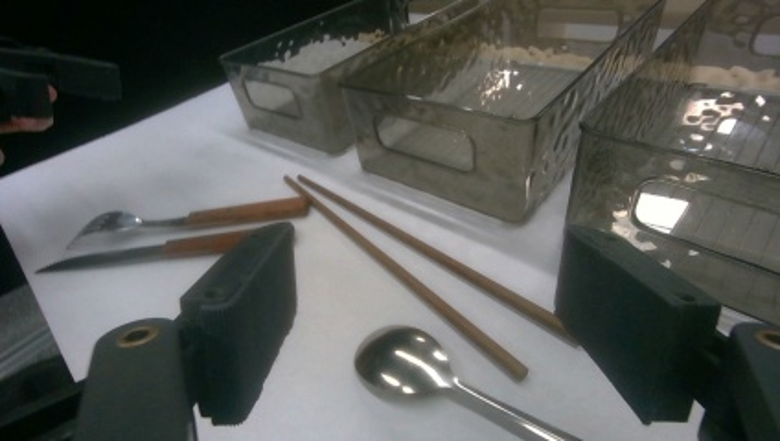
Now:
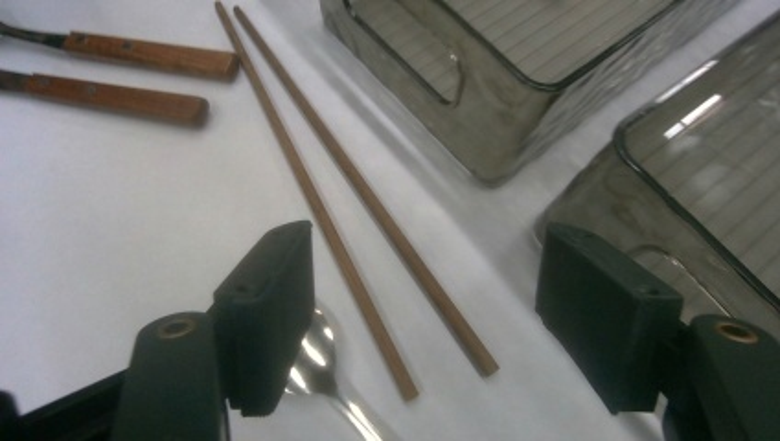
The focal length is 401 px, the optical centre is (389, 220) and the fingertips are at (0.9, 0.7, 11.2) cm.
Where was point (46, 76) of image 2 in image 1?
[176, 240]
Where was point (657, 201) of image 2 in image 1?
[633, 152]
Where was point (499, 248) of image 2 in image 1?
[544, 260]
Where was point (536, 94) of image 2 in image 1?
[523, 128]
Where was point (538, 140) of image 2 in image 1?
[538, 177]
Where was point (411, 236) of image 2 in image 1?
[473, 268]
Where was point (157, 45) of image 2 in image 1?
[251, 204]
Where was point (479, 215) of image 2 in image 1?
[519, 244]
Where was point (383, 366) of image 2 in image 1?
[488, 361]
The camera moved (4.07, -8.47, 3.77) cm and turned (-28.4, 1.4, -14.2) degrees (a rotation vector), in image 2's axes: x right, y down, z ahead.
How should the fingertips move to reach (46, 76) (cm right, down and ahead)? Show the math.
Same point in image 1: (176, 240)
Lens distortion: small
Without the rotation = (176, 240) rotated by (28.4, -1.4, 14.2) degrees = (160, -38)
Shift in x = 160 - 46 = 114 px
Pixels from centre = 160 - 389 = -229 px
Depth = (focal length * move right - pixels from centre * move ahead) / shift = (401 * 4.07 - (-229) * 3.77) / 114 = (1632.07 - (-863.33)) / 114 = 2495.4 / 114 = 21.9 cm
Right of the camera ≈ -18.9 cm
Down from the camera ≈ -7.9 cm
Offset = (right, down, depth) - fingertips = (-18.9, -7.9, 21.9) - (0.9, 0.7, 11.2) = (-19.8, -8.6, 10.7) cm
Is that point where the fingertips would close? no
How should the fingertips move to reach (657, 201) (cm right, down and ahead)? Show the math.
Same point in image 1: (633, 152)
Lens distortion: small
Without the rotation = (633, 152) rotated by (28.4, -1.4, 14.2) degrees = (704, -5)
Shift in y = -5 - 201 = -206 px
Pixels from centre = -5 - 220 = -225 px
Depth = (focal length * move down - pixels from centre * move ahead) / shift = (401 * (-8.47) - (-225) * 3.77) / (-206) = (-3396.47 - (-848.25)) / (-206) = -2548.22 / (-206) = 12.4 cm
Right of the camera = (x - centre x) * depth / focal length = (657 - 389) * 12.4 / 401 = 8.3 cm
Down from the camera = (y - centre y) * depth / focal length = (201 - 220) * 12.4 / 401 = -0.6 cm
Offset = (right, down, depth) - fingertips = (8.3, -0.6, 12.4) - (0.9, 0.7, 11.2) = (7.4, -1.3, 1.2) cm
Is that point where the fingertips would close? no
